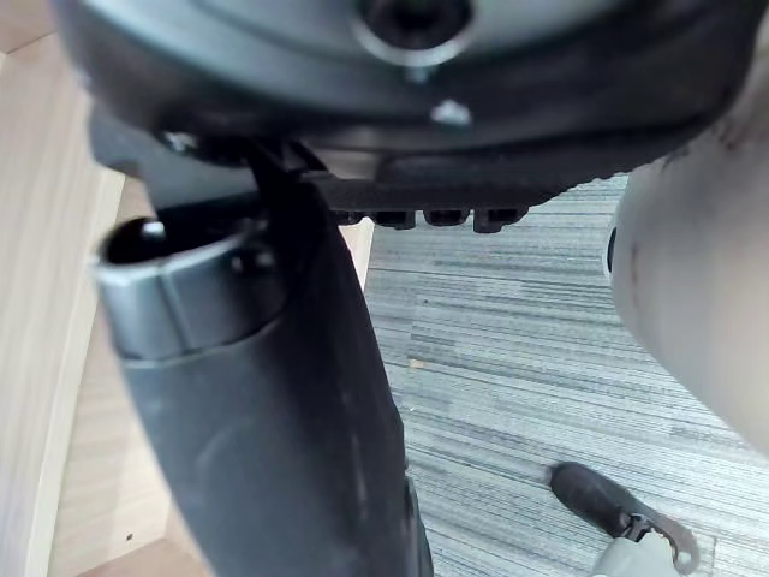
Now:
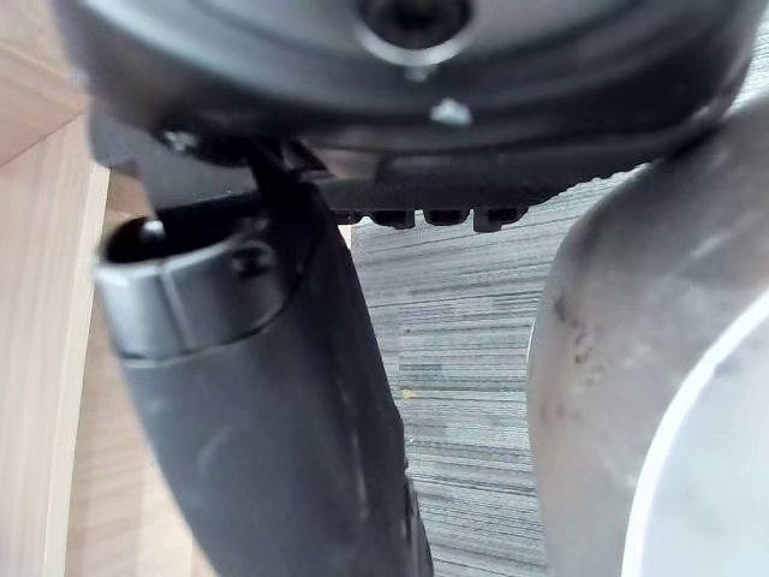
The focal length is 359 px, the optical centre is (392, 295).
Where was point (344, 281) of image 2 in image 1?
on the gripper
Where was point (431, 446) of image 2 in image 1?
[431, 418]
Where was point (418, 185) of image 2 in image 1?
on the gripper
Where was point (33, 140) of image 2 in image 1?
hidden
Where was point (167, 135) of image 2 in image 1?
on the gripper
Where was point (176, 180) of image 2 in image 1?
moved
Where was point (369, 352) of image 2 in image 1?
on the gripper
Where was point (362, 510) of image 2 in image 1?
on the gripper
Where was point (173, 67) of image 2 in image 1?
on the gripper
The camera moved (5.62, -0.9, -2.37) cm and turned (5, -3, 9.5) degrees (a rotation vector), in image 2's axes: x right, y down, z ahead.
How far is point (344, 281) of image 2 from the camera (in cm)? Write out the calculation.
Same point in image 1: it moves with the camera, so can't triangulate
Depth ≈ 6.5 cm
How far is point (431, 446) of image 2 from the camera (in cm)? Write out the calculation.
Same point in image 1: (431, 418)
Lens distortion: small
With the camera's turn undone = (431, 418) rotated by (-5, 3, -9.5) degrees = (475, 445)
Disparity in x = 475 - 431 = 44 px
Pixels from centre = 475 - 392 = 83 px
Depth = (focal length * move right - pixels from centre * move ahead) / disparity = (359 * 5.62 - 83 * (-2.37)) / 44 = (2017.58 - (-196.71)) / 44 = 2214.29 / 44 = 50.3 cm
